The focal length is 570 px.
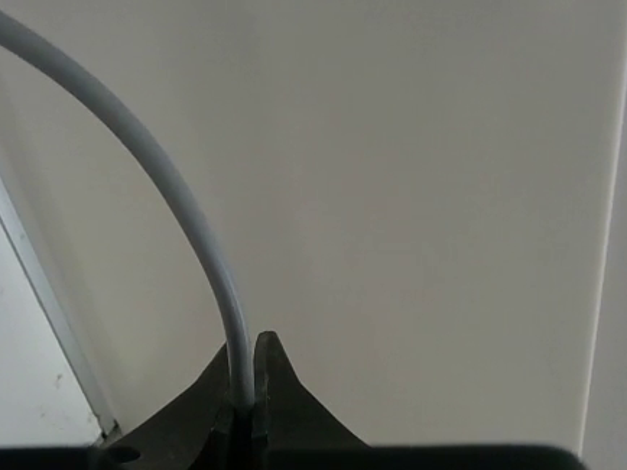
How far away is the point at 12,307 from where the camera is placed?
0.56 meters

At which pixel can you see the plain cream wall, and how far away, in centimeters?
(416, 136), 44.1 centimeters

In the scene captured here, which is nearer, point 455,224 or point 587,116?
point 587,116

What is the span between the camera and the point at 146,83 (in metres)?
0.48

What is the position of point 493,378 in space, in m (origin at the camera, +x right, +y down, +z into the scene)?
(0.168, 0.134, 0.537)

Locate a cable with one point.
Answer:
[156, 158]

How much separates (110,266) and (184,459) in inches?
22.39

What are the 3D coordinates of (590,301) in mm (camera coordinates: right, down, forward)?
(225, 55, 477)

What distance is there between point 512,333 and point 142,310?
380 mm

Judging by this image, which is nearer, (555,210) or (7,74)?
(555,210)

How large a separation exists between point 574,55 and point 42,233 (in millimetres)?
521

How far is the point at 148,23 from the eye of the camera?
45.1 cm

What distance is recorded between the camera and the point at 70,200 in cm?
57.1

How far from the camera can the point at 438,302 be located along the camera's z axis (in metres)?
0.51

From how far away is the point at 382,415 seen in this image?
0.60 meters

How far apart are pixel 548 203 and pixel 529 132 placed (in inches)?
2.31

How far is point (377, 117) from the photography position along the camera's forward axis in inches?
17.35

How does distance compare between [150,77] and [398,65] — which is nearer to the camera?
[398,65]

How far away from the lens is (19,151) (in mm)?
558
